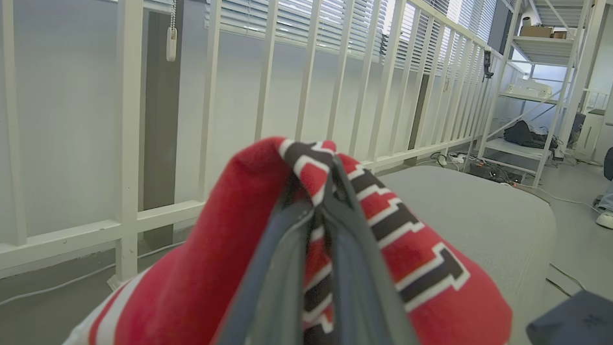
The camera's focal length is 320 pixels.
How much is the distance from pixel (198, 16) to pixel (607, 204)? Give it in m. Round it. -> 2.4 m
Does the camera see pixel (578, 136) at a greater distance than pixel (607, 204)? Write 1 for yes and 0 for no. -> 1
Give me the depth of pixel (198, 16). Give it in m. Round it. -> 0.9 m
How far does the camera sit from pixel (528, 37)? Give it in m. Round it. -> 2.9 m
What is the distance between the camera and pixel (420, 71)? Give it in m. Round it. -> 2.1 m
